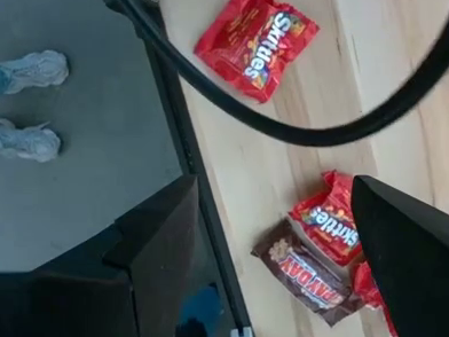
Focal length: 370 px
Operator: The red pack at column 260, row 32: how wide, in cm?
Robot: Somewhere near 6.7 cm.
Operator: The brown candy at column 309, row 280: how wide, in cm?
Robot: Somewhere near 3.5 cm.
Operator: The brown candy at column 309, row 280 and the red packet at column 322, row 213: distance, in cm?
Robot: Somewhere around 5.8 cm.
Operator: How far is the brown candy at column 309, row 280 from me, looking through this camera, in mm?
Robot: I'd say 304 mm.
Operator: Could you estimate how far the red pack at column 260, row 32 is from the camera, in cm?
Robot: 28.6 cm, roughly.
